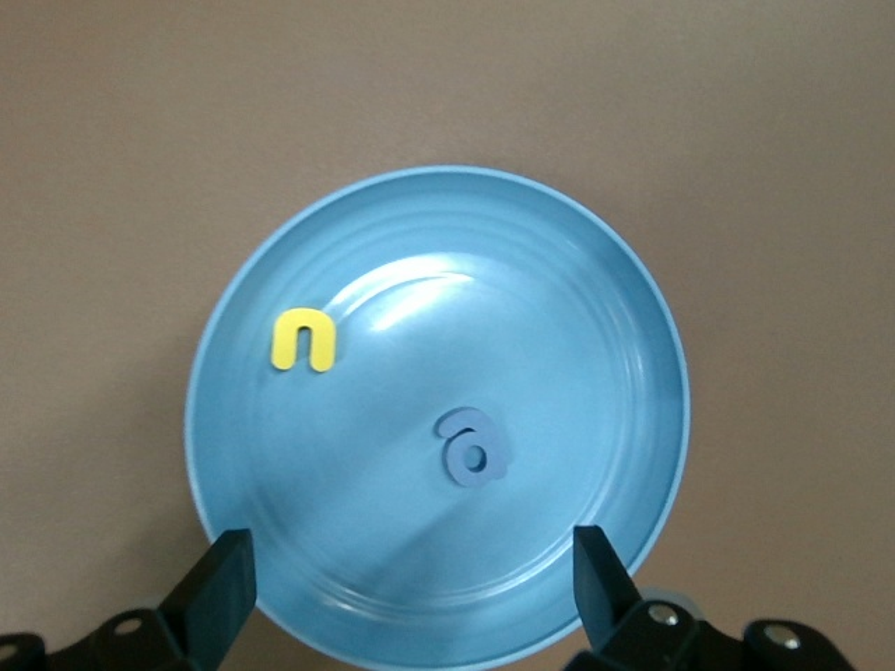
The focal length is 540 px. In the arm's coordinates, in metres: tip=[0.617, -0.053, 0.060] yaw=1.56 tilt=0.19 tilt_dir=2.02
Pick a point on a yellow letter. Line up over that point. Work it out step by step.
Yellow letter: pixel (294, 320)
Where the gripper would land: (397, 477)
Gap right in the image ~ -0.039 m
Gap up in the image ~ 0.066 m
Image right, in the arm's axes = (cos(yaw), sin(yaw)) = (cos(1.56), sin(1.56)) = (0.011, 1.000)
Image up, in the arm's axes = (-sin(yaw), cos(yaw)) = (-1.000, 0.011)
Move = gap right * image right + gap up * image up = -0.039 * (0.011, 1.000) + 0.066 * (-1.000, 0.011) = (-0.066, -0.038) m
Target = tip + move = (0.617, -0.053) + (-0.066, -0.038) = (0.551, -0.091) m
Distance to move = sqrt((-0.066)**2 + (-0.038)**2) = 0.076 m
Lined up to begin with (within 0.02 m)? 0.076 >= 0.02, so no
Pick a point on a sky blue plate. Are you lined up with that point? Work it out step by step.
Sky blue plate: pixel (498, 406)
Where the gripper would land: (397, 477)
Gap right in the image ~ 0.044 m
Gap up in the image ~ 0.027 m
Image right, in the arm's axes = (cos(yaw), sin(yaw)) = (cos(1.56), sin(1.56)) = (0.011, 1.000)
Image up, in the arm's axes = (-sin(yaw), cos(yaw)) = (-1.000, 0.011)
Move = gap right * image right + gap up * image up = 0.044 * (0.011, 1.000) + 0.027 * (-1.000, 0.011) = (-0.027, 0.044) m
Target = tip + move = (0.617, -0.053) + (-0.027, 0.044) = (0.590, -0.009) m
Distance to move = sqrt((-0.027)**2 + 0.044**2) = 0.052 m
Lined up (within 0.02 m)? 0.052 >= 0.02, so no
